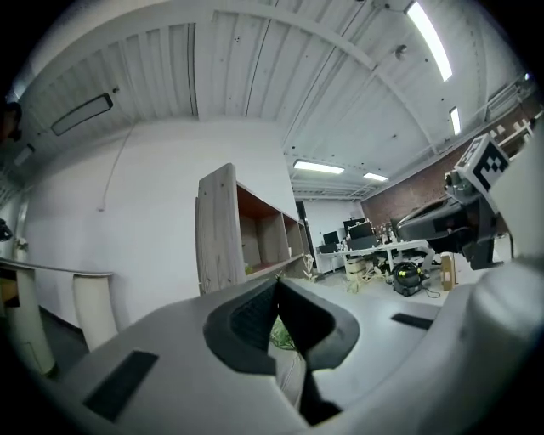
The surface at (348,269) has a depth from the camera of 2.73 metres.
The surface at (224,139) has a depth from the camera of 1.22 metres.
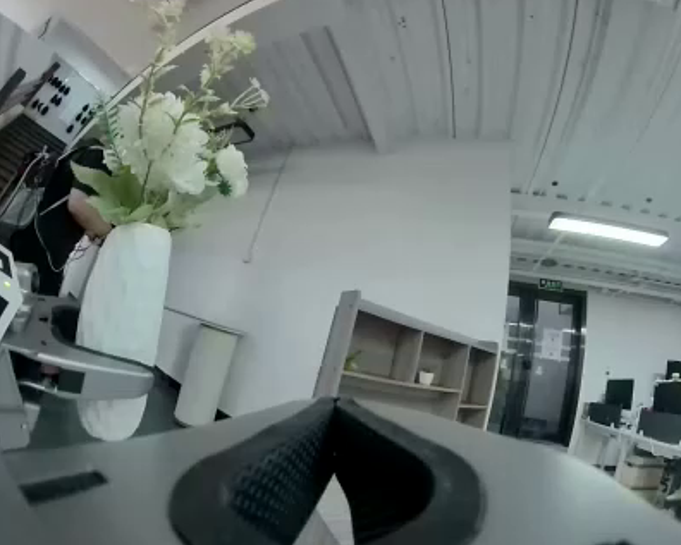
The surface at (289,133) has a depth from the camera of 2.26 metres.
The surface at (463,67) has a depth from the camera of 1.29 metres.
